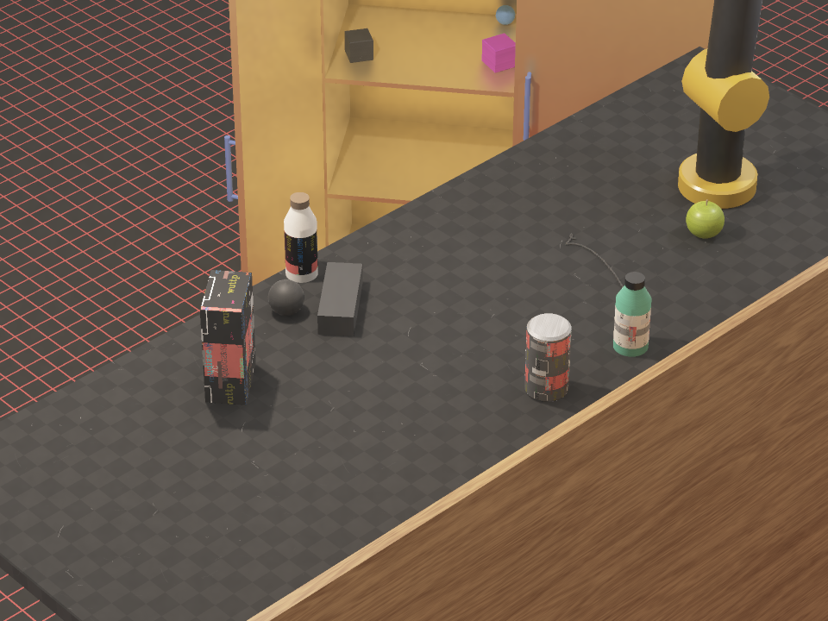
distance from camera to pixel (687, 196)? Report lengths in meters. Leave out the unit. -> 4.34
Tell me the distance from the viewpoint to the ball at (285, 297). Report lengths in meters. Leave out the unit. -> 4.05
Depth of the can at (548, 357) from the viewer? Report lengths in meters. Leave out the unit. -> 3.87
quick check: pixel (211, 299) or pixel (246, 262) closer to cam? -> pixel (211, 299)
Determine whether the box at (228, 337) or pixel (26, 191) is closer to the camera. -> box at (228, 337)
Tell me the distance between the camera and the bottle at (632, 316). Report lengths in meters. Leave out the unit. -> 3.96
Does pixel (234, 386) or pixel (173, 322) sit farther from the camera? -> pixel (173, 322)
What's the distance between the ball at (285, 297) and the bottle at (632, 316)? Report lengths in meters. Leave out the unit. -> 0.54
